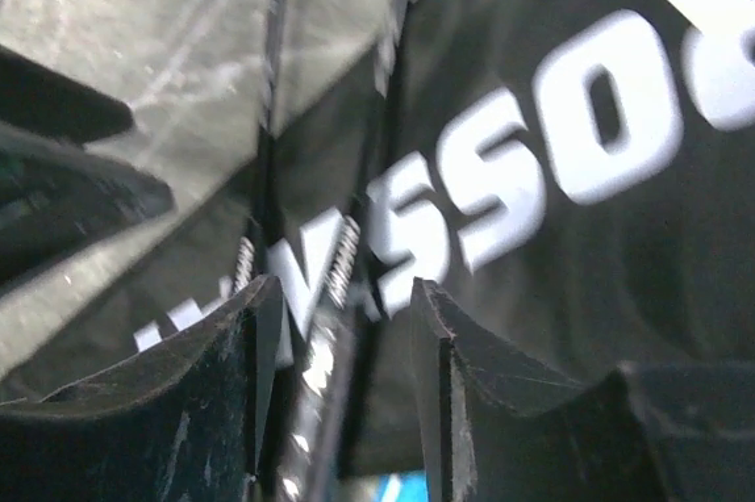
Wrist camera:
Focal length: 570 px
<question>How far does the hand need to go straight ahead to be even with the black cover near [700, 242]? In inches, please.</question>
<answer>1.1 inches</answer>
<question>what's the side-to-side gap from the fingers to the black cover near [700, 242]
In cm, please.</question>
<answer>11.0 centimeters right</answer>
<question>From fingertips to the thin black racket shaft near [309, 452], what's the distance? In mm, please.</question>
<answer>117 millimeters</answer>
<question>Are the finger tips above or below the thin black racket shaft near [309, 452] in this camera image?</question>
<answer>above</answer>
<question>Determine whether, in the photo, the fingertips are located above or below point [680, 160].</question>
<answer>below</answer>
